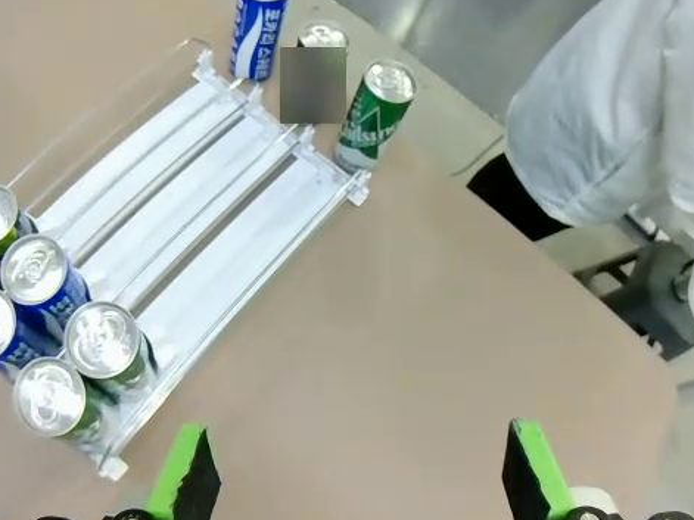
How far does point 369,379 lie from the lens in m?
0.50

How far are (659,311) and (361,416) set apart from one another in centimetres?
112.2

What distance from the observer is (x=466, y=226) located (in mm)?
591

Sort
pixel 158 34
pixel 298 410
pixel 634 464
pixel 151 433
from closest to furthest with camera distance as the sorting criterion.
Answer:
pixel 151 433, pixel 298 410, pixel 634 464, pixel 158 34

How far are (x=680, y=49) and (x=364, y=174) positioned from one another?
41.1cm

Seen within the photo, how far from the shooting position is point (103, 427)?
0.37 m

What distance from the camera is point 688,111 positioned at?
21.27 inches

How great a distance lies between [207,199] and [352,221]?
0.499 feet

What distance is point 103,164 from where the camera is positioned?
50.9cm

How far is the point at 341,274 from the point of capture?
535mm

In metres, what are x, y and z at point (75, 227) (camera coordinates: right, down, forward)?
(-0.265, -0.032, 0.478)

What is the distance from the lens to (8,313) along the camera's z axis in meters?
0.31

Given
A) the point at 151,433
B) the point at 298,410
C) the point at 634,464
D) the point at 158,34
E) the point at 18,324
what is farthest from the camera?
the point at 158,34

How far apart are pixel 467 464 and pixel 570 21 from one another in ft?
8.04

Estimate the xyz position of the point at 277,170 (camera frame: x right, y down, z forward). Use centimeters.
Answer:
(-7.3, -9.4, 55.6)

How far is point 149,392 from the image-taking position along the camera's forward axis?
435mm

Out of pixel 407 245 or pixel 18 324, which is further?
pixel 407 245

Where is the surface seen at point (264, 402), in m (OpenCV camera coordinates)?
(-0.075, 0.129, 0.471)

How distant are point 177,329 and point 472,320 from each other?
29.7 centimetres

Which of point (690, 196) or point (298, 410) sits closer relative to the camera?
point (298, 410)

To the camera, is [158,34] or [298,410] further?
[158,34]

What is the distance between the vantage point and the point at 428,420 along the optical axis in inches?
19.69

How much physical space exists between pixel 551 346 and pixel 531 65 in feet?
6.01
